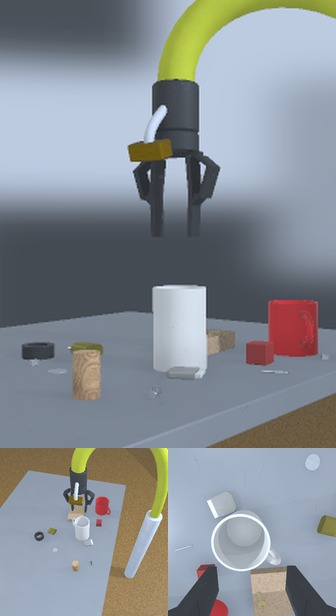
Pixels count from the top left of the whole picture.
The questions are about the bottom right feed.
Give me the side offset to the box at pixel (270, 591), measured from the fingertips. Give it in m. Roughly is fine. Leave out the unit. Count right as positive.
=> 0.04
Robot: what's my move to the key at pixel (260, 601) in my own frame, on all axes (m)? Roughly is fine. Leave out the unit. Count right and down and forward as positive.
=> 0.02, 0.14, 0.15
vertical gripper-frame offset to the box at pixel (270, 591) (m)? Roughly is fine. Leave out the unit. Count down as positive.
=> 0.12
